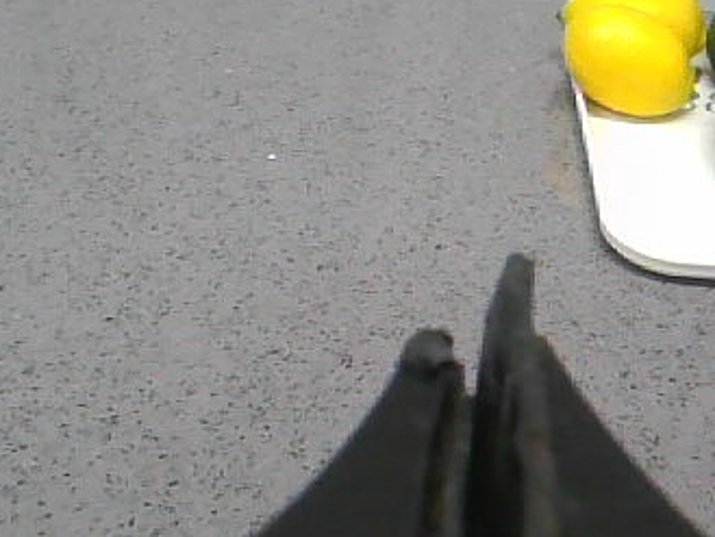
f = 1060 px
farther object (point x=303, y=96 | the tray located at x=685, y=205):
Point x=303, y=96.
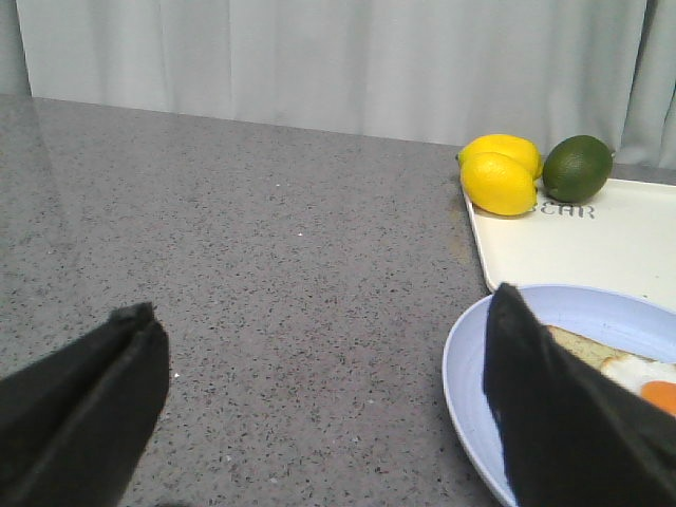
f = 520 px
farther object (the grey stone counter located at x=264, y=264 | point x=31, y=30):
Point x=31, y=30.
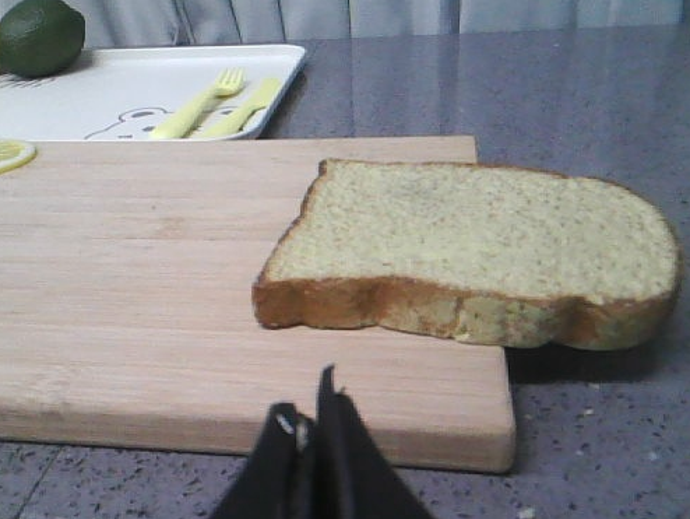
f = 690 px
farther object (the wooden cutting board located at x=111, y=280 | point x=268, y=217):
Point x=268, y=217.
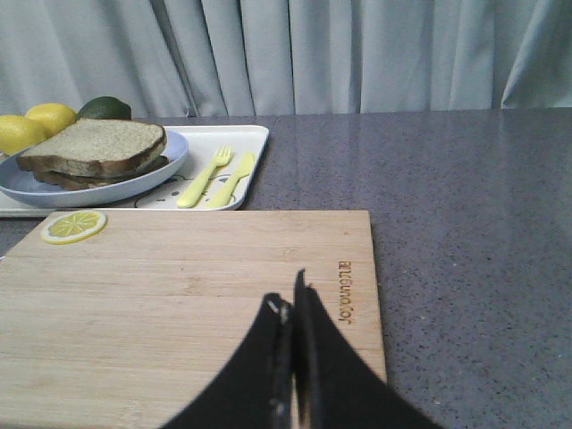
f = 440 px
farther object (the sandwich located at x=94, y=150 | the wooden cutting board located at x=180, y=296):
The sandwich.
